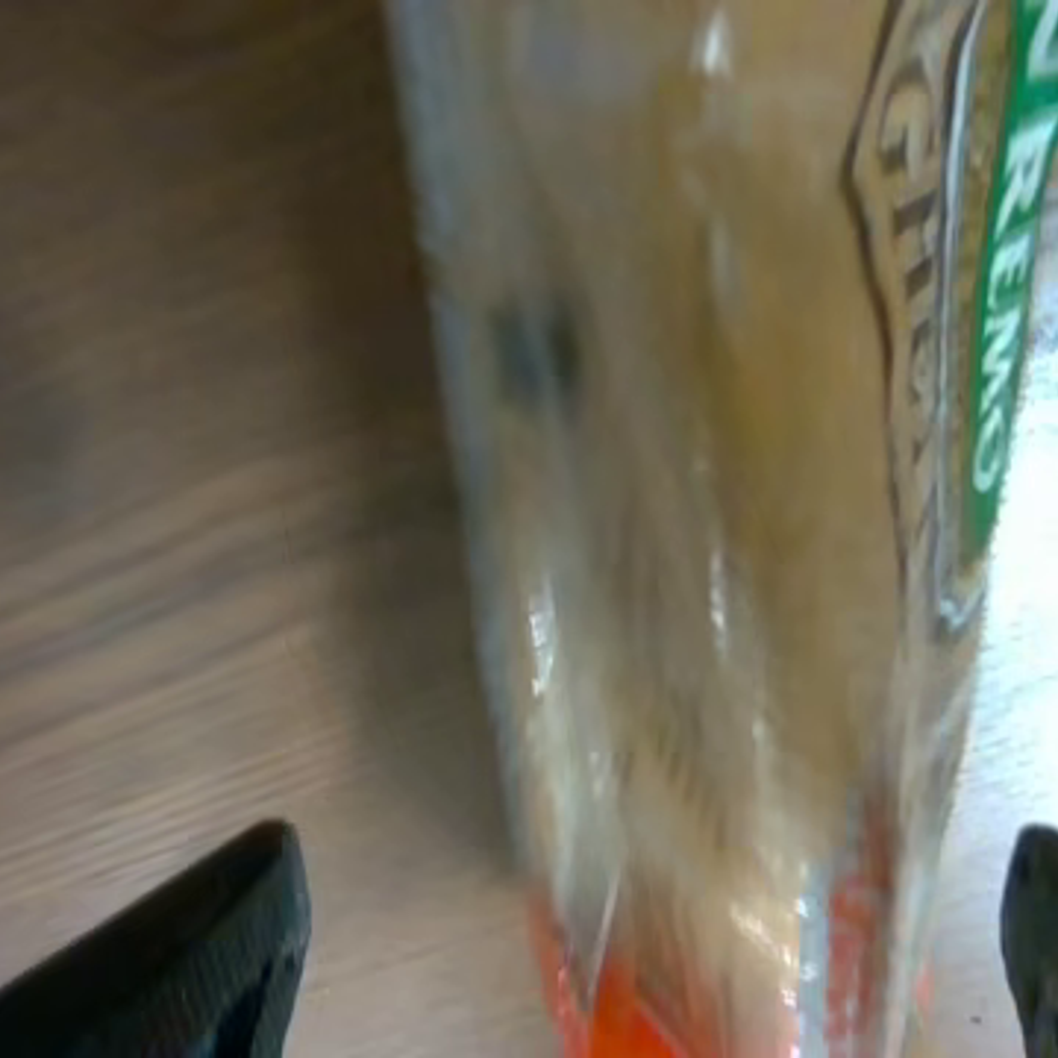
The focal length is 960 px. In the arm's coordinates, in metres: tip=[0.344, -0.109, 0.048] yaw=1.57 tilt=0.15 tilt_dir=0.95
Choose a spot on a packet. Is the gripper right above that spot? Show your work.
Packet: at (733, 177)
Spot straight below the gripper: (605, 568)
Gap right in the image ≈ 0.013 m
Gap up in the image ≈ 0.059 m
Image right, in the arm's axes = (cos(yaw), sin(yaw)) = (cos(1.57), sin(1.57)) = (0.001, 1.000)
Image up, in the arm's axes = (-sin(yaw), cos(yaw)) = (-1.000, 0.001)
Move = gap right · image right + gap up · image up = 0.013 · (0.001, 1.000) + 0.059 · (-1.000, 0.001) = (-0.059, 0.013) m
New position = tip + move = (0.344, -0.109) + (-0.059, 0.013) = (0.285, -0.096) m
Distance to move = √((-0.059)² + 0.013²) = 0.060 m
Lined up (within 0.02 m)? 0.060 ≥ 0.02, so no
